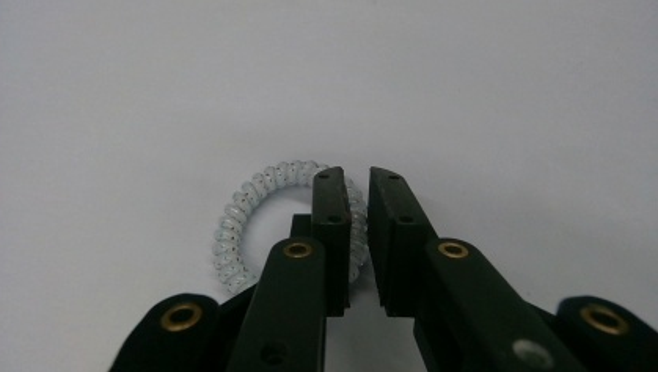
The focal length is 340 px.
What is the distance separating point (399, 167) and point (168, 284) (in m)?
0.093

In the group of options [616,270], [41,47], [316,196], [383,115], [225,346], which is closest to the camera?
[225,346]

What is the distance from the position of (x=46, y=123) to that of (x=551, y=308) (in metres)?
0.210

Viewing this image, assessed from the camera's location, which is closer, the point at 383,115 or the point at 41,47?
the point at 383,115

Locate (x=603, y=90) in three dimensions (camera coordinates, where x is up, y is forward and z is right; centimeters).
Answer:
(4.3, 15.3, 12.4)

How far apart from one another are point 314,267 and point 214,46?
149 mm

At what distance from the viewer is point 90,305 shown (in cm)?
11.0

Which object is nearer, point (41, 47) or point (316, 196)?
point (316, 196)

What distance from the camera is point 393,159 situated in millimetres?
136

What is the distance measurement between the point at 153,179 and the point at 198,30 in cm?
9.2

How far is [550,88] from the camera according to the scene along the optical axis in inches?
6.07

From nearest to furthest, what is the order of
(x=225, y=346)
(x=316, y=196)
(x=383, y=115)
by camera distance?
(x=225, y=346), (x=316, y=196), (x=383, y=115)

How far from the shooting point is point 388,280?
7.8 centimetres

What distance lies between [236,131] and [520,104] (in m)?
0.124

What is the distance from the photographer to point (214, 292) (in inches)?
3.91

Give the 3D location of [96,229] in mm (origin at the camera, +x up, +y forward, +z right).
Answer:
(-16, 123, -85)

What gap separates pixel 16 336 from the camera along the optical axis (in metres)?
0.105

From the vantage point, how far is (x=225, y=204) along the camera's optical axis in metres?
0.127

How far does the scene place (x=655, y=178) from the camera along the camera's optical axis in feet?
0.425

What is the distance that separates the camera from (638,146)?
0.450 ft

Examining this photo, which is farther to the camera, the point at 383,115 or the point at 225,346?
the point at 383,115

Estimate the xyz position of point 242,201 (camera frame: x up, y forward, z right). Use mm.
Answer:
(-6, 124, -31)
